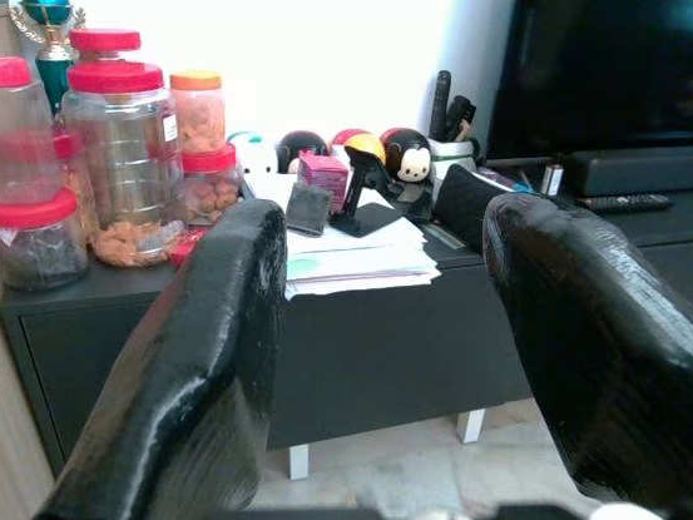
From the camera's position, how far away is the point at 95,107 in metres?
0.622

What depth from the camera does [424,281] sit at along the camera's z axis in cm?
71.9

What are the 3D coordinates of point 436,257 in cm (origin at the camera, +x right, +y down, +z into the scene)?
(13.5, -0.5, 77.9)

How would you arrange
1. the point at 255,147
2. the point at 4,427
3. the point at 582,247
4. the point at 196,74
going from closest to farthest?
1. the point at 582,247
2. the point at 4,427
3. the point at 196,74
4. the point at 255,147

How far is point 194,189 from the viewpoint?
0.785 meters

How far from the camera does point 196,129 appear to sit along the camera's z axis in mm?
766

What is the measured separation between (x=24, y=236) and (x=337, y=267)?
0.388 meters

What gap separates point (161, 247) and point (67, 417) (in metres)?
0.268

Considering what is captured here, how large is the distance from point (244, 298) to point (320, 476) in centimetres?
107.6

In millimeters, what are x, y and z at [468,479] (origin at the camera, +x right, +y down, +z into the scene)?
(249, 452, 1066)

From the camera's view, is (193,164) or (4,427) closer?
(4,427)

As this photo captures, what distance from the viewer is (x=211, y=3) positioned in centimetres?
87.4

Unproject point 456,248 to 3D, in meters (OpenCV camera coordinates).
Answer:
(0.171, -0.019, 0.805)

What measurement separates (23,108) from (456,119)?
0.779 m

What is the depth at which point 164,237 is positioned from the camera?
0.724m

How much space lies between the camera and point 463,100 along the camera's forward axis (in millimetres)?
1056

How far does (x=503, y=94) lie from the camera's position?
955 mm

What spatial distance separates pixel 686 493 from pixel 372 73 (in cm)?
102.8

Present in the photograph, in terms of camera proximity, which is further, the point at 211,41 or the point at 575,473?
the point at 211,41

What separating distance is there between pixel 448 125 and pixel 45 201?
30.03 inches

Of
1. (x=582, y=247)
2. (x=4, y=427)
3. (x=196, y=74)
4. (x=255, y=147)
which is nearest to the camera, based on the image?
(x=582, y=247)

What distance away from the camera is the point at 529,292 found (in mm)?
79

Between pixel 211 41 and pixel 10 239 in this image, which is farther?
pixel 211 41
